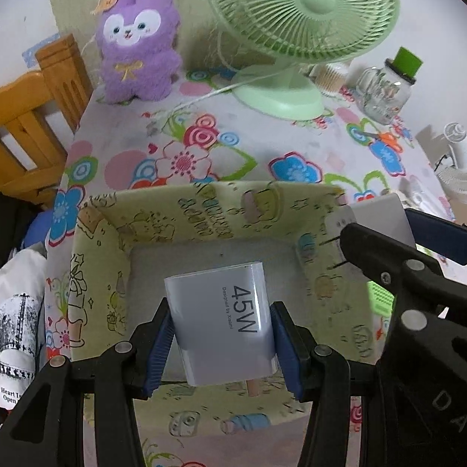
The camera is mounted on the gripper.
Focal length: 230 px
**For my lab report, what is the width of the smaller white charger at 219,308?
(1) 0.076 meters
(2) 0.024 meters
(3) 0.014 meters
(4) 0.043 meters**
4

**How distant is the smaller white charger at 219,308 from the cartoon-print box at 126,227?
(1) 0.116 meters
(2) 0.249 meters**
1

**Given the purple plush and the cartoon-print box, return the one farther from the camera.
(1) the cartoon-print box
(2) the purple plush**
2

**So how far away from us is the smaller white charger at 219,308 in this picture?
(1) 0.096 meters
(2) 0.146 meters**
1

